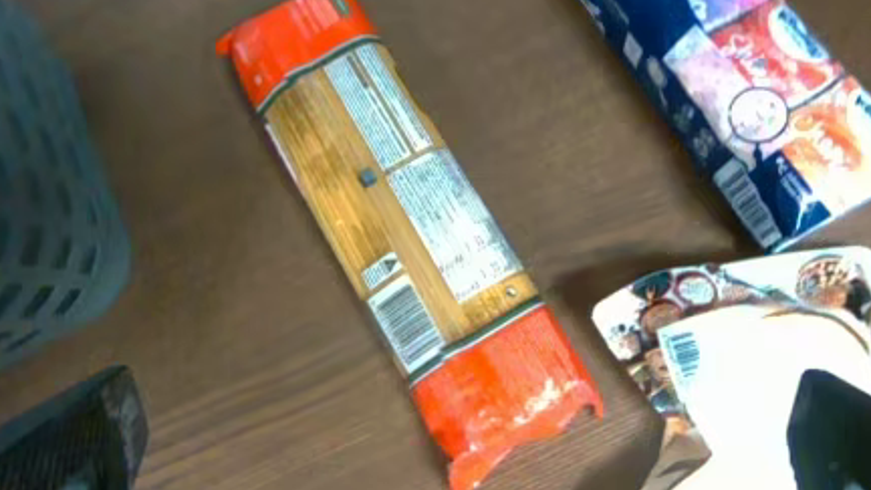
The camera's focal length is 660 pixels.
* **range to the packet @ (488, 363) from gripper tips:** 23.8 cm.
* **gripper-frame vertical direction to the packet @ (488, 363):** Down.
